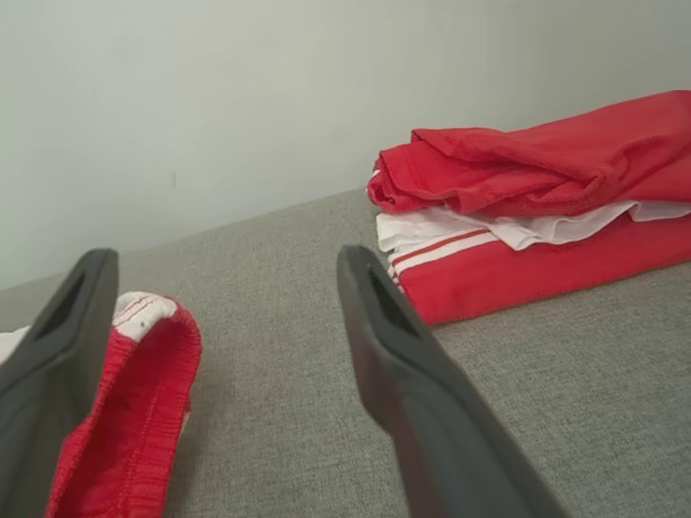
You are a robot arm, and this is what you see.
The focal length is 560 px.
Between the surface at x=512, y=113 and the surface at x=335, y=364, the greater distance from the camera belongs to the surface at x=512, y=113.
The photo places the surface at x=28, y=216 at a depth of 537 mm.
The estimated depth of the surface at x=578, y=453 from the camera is 211 mm.
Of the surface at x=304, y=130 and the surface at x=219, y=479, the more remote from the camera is the surface at x=304, y=130.
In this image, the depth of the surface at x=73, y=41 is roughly 463 mm.
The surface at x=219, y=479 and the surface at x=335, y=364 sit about 71 mm from each other.
